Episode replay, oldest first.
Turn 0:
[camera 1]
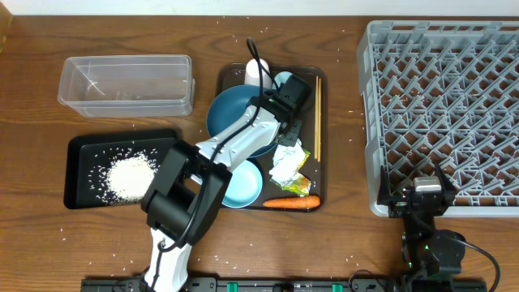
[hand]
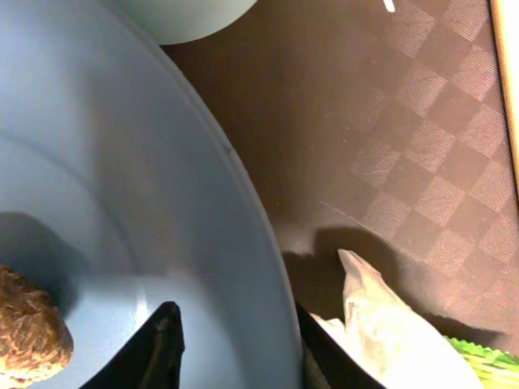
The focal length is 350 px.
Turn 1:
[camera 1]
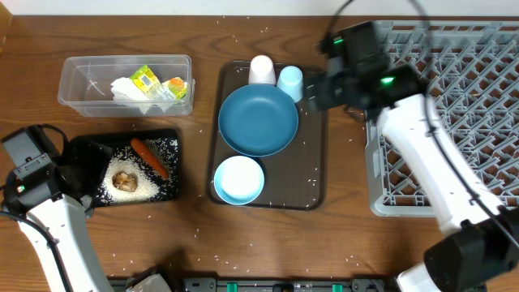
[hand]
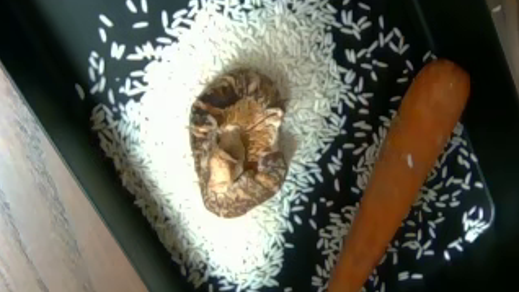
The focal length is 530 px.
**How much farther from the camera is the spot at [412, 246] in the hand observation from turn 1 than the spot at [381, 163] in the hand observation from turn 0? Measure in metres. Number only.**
0.178

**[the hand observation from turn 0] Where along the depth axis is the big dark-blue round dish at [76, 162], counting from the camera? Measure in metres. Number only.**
0.098

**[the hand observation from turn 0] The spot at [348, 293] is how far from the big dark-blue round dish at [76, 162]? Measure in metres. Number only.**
0.086

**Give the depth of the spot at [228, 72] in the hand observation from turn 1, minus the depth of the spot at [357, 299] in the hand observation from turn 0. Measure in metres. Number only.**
0.146

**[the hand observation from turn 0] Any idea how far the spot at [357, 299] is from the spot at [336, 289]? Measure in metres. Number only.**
0.020

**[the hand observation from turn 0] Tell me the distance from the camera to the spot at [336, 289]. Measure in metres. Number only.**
0.117

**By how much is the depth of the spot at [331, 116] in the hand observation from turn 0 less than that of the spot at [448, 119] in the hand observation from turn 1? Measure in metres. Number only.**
0.141

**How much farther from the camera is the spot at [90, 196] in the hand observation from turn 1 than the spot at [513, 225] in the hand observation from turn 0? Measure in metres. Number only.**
0.111

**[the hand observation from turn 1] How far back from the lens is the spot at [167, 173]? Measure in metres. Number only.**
0.246

